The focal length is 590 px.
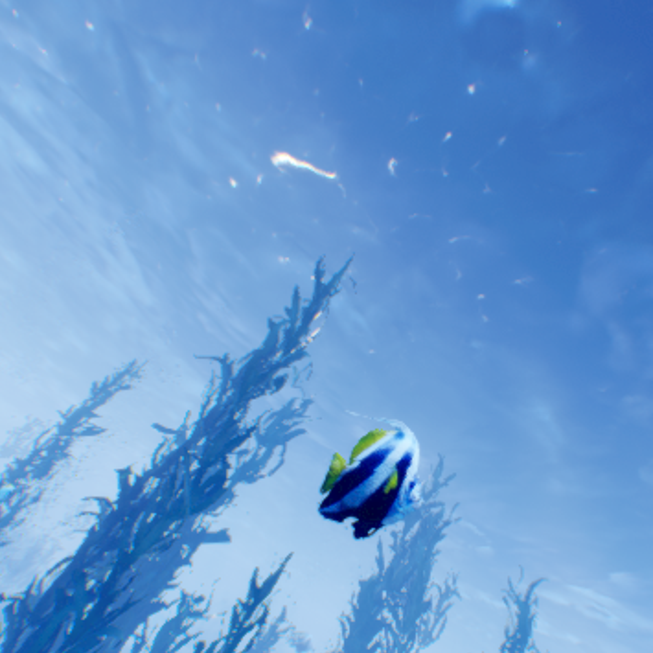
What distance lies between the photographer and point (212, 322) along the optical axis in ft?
73.1

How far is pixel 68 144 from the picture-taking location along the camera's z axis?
18.6 m

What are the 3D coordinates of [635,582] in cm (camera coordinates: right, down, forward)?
(1144, 943, 1924)

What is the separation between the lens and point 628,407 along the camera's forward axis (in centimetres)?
1316

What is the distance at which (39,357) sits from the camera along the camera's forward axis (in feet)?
131

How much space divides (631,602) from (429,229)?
18.0 m

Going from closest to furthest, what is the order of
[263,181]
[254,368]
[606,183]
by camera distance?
[254,368] < [606,183] < [263,181]

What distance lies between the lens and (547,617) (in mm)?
27071

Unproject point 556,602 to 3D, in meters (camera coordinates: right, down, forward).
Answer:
(10.84, 13.02, 24.88)

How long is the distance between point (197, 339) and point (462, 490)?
11.9 metres

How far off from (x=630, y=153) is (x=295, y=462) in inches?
911

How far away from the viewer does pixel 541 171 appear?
10.4 m

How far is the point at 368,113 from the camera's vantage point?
11776mm

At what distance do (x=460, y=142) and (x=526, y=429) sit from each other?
8706 mm

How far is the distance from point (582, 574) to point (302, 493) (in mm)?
16432

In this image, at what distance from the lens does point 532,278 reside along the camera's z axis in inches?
479

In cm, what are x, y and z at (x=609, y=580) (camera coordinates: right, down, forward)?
(1096, 980, 2025)

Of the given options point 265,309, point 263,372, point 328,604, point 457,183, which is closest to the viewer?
point 263,372

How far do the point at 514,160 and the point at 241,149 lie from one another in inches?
258

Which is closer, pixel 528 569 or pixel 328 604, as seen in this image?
pixel 528 569

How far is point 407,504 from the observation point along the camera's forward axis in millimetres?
2561

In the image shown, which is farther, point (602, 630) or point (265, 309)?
point (602, 630)

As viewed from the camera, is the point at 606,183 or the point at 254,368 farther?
the point at 606,183
